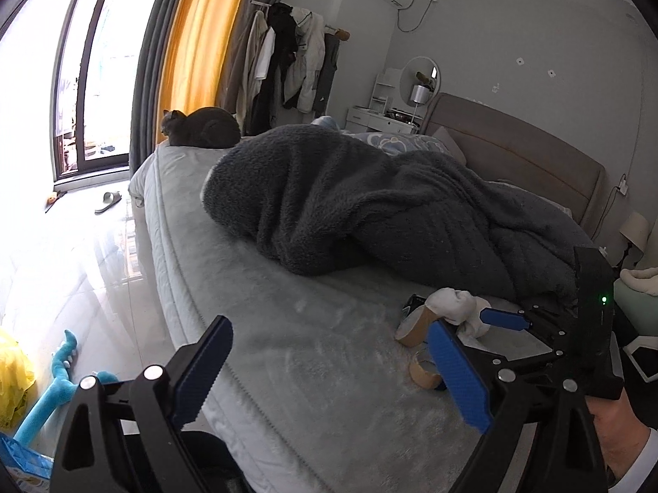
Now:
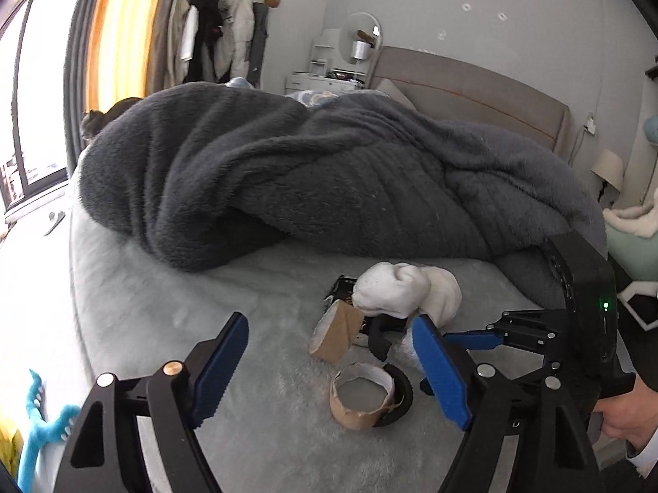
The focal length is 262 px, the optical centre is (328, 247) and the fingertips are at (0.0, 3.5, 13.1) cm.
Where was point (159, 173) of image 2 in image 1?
[296, 196]
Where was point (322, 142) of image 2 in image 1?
[413, 197]
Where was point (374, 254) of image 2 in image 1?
[436, 284]
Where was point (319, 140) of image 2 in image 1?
[412, 195]
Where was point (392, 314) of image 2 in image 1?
[450, 322]
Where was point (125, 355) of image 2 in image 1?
[256, 327]
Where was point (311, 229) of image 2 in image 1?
[400, 259]
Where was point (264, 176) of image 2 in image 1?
[379, 216]
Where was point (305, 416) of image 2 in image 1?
[396, 377]
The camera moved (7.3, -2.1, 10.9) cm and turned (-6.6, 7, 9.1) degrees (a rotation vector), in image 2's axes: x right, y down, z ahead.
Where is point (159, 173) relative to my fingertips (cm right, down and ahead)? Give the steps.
Match in image 1: (296, 196)
Lens distortion: too large to triangulate
Depth by eye: about 21.2 cm
Right of the camera: about -16.8 cm
Down from the camera: about -7.4 cm
Offset = (right, down, depth) - fingertips = (-16.8, -7.4, 21.2) - (0.0, 3.5, 13.1) = (-16.8, -10.9, 8.1) cm
Would the fingertips close on that exact spot? no
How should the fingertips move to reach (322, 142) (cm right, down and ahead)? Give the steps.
Match in image 1: (413, 197)
Lens distortion: too large to triangulate
Depth by eye: about 27.5 cm
Right of the camera: about -0.7 cm
Down from the camera: about -11.8 cm
Offset = (right, down, depth) - fingertips = (-0.7, -11.8, 27.5) - (0.0, 3.5, 13.1) = (-0.7, -15.3, 14.4) cm
Would the fingertips close on that exact spot? no
